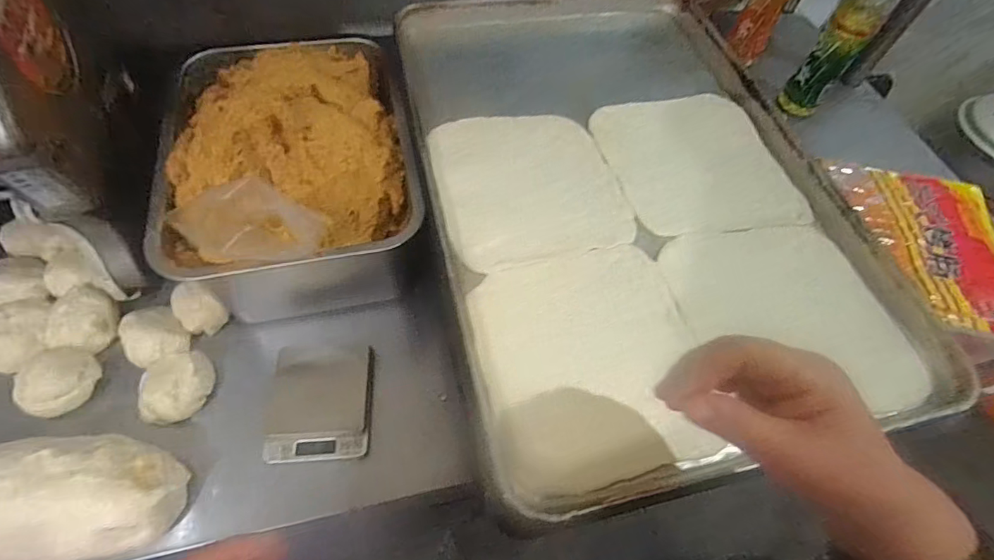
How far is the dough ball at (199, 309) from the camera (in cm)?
55.2
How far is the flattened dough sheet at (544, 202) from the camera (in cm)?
49.2
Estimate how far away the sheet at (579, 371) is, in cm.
39.8
